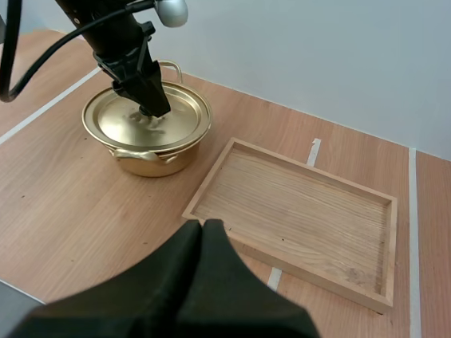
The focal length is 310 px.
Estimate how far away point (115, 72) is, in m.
0.315
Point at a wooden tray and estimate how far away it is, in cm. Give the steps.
Location: (319, 226)
Edge pixels: (206, 176), (394, 258)
Span in pixels = √((394 - 206)² + (258 - 176)²) = 205 px
True span ≈ 26.0 cm
Depth = focal length × true span / span in pixels = 310 × 26.0 / 205 = 39.3 cm
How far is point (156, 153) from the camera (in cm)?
38.4
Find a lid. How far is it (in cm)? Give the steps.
Location: (113, 120)
Edge pixels: (85, 127), (210, 111)
Span in pixels = √((210 - 85)² + (127 - 111)²) = 126 px
True span ≈ 16.8 cm
Depth = focal length × true span / span in pixels = 310 × 16.8 / 126 = 41.3 cm
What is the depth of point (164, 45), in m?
0.604
